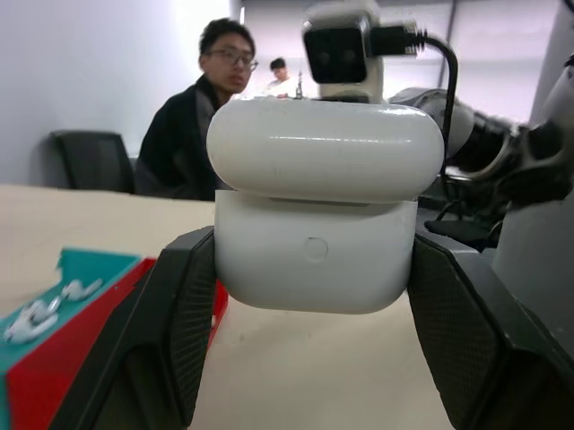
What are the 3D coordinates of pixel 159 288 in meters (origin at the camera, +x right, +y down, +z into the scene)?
(-0.024, 0.014, 0.068)

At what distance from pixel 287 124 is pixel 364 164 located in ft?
0.062

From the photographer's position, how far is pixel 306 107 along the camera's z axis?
0.264ft

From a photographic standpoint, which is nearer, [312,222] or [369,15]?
[312,222]

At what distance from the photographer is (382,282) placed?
0.086 m

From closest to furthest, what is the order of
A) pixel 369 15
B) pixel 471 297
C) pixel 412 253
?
pixel 471 297 → pixel 412 253 → pixel 369 15

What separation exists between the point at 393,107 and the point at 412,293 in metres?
0.048

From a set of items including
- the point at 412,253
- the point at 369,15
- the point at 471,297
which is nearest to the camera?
the point at 471,297

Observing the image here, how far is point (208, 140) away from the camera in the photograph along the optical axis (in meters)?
0.081

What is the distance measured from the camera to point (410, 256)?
0.089m

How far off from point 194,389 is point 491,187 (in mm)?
366

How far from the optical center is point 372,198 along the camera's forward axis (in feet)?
0.259

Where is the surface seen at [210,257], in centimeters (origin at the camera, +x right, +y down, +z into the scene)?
(-1.9, 1.0, 9.0)

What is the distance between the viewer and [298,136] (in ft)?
0.248

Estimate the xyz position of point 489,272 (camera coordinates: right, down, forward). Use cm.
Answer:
(4.0, 1.1, 7.0)

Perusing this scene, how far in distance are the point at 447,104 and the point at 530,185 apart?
0.149 meters

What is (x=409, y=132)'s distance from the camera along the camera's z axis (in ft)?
0.250

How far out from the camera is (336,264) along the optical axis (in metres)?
0.085

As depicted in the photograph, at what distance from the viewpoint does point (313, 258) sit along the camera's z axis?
86mm

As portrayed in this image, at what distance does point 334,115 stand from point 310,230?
27 millimetres

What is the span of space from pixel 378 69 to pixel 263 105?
175 mm

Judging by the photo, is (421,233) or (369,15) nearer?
(421,233)

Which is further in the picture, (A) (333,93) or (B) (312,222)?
(A) (333,93)
